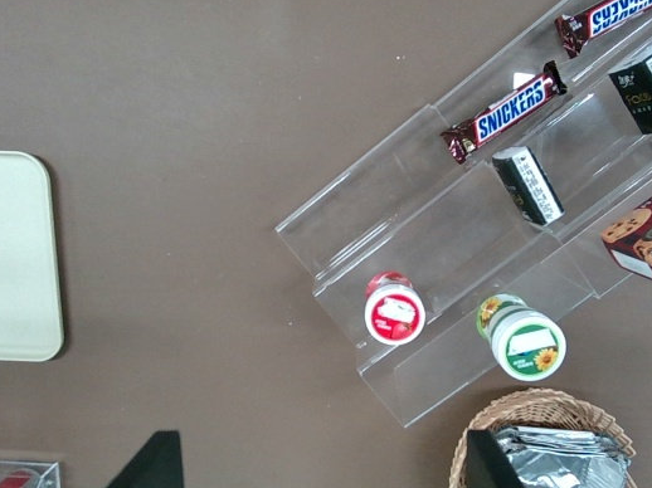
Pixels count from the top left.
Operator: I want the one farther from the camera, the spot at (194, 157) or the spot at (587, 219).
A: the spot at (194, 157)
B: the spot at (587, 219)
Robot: A: the spot at (194, 157)
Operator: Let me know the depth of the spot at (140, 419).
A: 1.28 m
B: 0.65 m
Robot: B: 0.65 m
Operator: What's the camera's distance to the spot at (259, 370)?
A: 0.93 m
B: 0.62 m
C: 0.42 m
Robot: B: 0.62 m
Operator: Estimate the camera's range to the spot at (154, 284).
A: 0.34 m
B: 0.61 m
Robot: B: 0.61 m
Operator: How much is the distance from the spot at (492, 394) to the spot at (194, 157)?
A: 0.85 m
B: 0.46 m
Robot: B: 0.46 m
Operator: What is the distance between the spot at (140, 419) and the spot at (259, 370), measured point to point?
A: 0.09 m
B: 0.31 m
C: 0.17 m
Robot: C: 0.17 m
